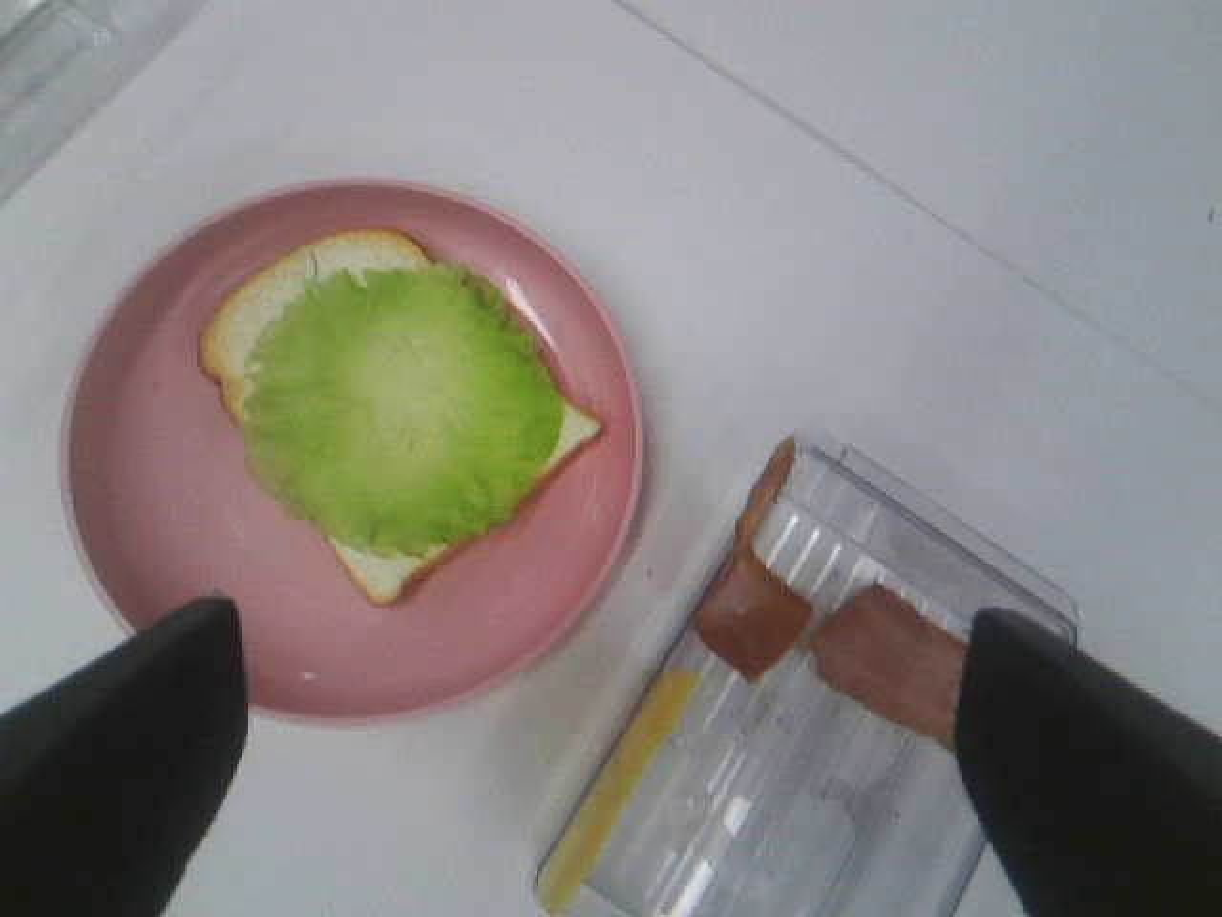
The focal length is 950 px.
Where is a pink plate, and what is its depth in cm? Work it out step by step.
Position in the image: (172, 516)
Edges: (123, 296), (593, 597)
Size in pixels = √((593 − 123)² + (597 − 296)²) = 558 px
Real size ≈ 20.0 cm
Depth = focal length × real size / size in pixels = 950 × 20.0 / 558 = 34.1 cm
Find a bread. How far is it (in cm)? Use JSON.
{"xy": [358, 249], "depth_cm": 37.2}
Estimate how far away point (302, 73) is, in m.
0.411
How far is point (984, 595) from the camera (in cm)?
41.1
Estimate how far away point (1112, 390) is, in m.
0.448
